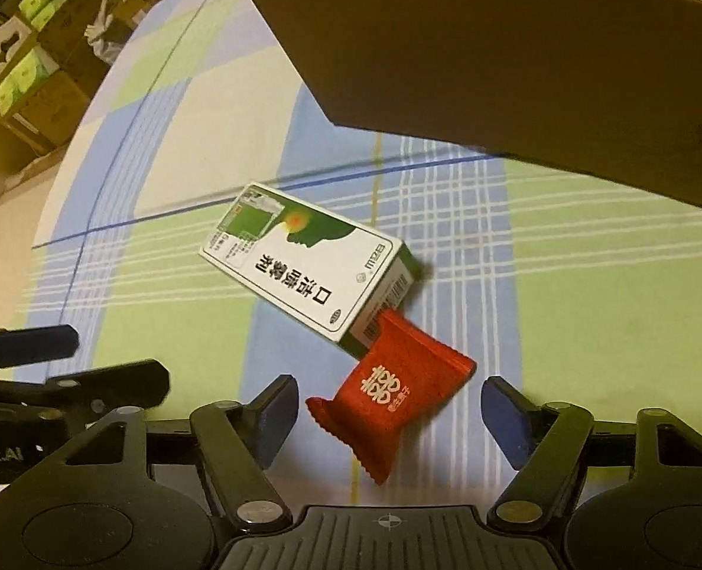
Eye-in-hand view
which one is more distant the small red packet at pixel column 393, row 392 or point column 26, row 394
The small red packet at pixel column 393, row 392.

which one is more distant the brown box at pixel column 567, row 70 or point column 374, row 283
Point column 374, row 283.

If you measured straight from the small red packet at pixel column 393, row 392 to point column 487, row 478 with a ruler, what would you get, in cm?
Around 5.6 centimeters.

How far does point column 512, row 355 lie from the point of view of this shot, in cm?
Around 18.8 centimeters.

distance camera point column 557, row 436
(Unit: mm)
Around 77 millimeters.

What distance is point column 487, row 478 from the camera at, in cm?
Around 17.0 centimeters.

